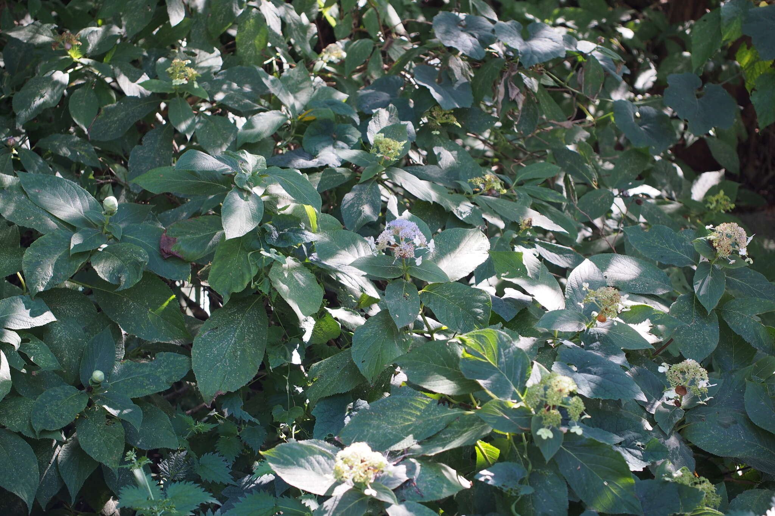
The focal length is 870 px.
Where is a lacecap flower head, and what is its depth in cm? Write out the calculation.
Pixel: (404, 240)
Edge pixels: (380, 233), (432, 249)
Apparent size = √((432 − 380)² + (249 − 233)²) = 54 px
Physical size ≈ 7.2 cm
Distance = focal length × physical size ÷ apparent size = 870 × 7.2 ÷ 54 = 116.0 cm
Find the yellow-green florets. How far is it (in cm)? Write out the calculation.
Pixel: (554, 399)
Edge pixels: (527, 390), (584, 409)
Apparent size = √((584 − 527)² + (409 − 390)²) = 60 px
Physical size ≈ 6.8 cm
Distance = focal length × physical size ÷ apparent size = 870 × 6.8 ÷ 60 = 98.6 cm
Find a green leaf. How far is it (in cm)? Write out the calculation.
Pixel: (397, 422)
Edge pixels: (340, 433), (459, 411)
Apparent size = √((459 − 340)² + (433 − 411)²) = 121 px
Physical size ≈ 14.5 cm
Distance = focal length × physical size ÷ apparent size = 870 × 14.5 ÷ 121 = 104.3 cm
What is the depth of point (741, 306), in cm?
125.4
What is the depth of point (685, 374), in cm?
114.0
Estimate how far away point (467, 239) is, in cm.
124.2
